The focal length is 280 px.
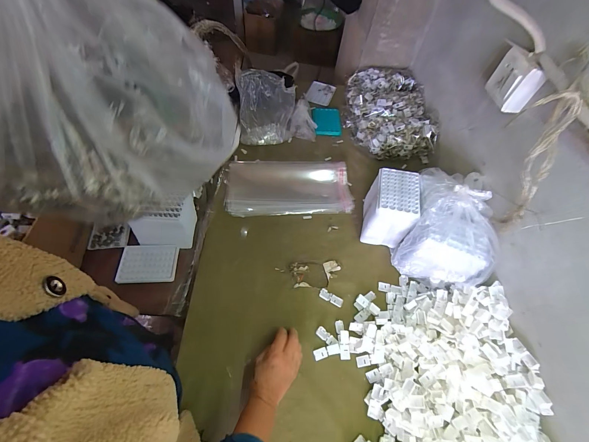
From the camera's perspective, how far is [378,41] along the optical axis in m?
0.934

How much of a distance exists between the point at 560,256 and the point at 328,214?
0.464 metres

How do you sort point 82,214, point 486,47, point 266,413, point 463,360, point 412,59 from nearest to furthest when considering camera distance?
1. point 82,214
2. point 266,413
3. point 463,360
4. point 486,47
5. point 412,59

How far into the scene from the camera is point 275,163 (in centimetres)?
81.7

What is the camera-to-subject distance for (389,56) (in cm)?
97.5

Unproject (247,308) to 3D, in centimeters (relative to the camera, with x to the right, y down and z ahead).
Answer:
(-10.4, 19.3, 60.7)

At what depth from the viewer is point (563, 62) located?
0.436m

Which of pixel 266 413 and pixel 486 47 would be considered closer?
pixel 266 413

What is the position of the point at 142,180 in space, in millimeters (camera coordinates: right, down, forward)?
(-155, -41, 280)

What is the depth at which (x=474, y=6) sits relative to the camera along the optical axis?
2.404ft

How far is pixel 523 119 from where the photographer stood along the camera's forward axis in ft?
1.781

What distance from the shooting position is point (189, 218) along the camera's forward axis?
654mm

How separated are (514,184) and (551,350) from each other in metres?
0.311

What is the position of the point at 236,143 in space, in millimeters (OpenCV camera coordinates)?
(-64, -85, 303)

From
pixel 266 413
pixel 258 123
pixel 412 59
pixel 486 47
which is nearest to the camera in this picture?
pixel 266 413

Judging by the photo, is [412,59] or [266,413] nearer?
[266,413]

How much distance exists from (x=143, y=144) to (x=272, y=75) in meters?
0.641

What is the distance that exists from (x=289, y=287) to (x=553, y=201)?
519 millimetres

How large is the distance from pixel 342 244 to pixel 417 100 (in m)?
0.557

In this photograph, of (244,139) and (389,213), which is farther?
(244,139)

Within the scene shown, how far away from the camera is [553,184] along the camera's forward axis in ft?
1.552

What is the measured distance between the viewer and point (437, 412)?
487 millimetres

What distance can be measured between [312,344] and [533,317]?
1.355 ft
